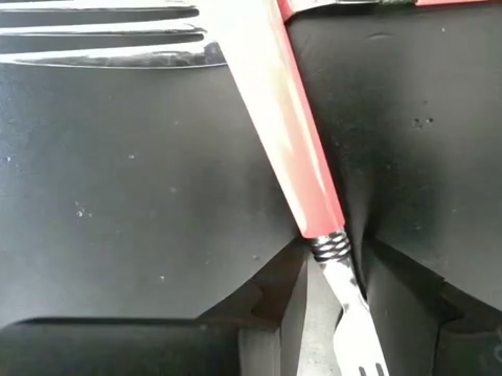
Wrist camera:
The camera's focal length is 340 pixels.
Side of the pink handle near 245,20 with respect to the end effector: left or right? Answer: Pretty sure it's left.
